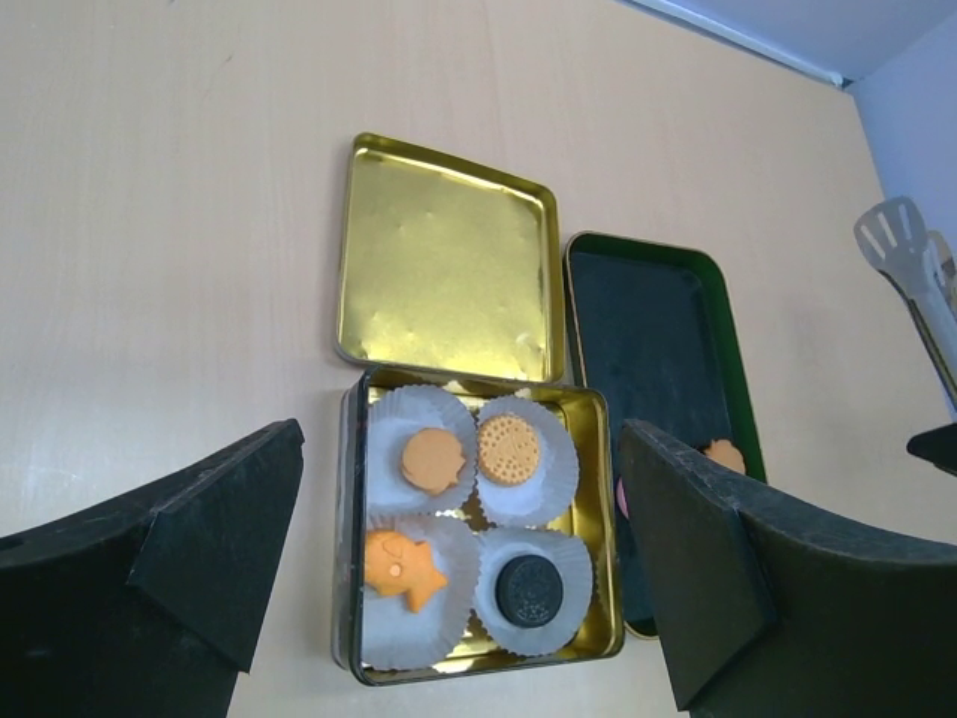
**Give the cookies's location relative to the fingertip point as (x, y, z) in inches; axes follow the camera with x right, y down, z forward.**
(0.9, 1.6, 9.9)

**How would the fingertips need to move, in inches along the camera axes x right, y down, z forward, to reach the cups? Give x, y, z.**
(-2.2, 1.1, 8.6)

